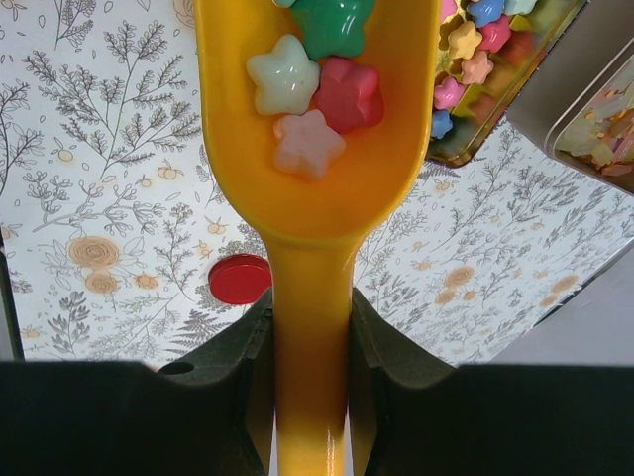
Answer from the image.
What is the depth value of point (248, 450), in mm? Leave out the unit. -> 69
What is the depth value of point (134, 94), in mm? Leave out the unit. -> 251
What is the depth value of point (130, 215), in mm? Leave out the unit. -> 316
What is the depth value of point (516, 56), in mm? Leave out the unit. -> 261
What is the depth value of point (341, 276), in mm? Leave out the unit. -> 105
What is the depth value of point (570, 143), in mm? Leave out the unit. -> 352
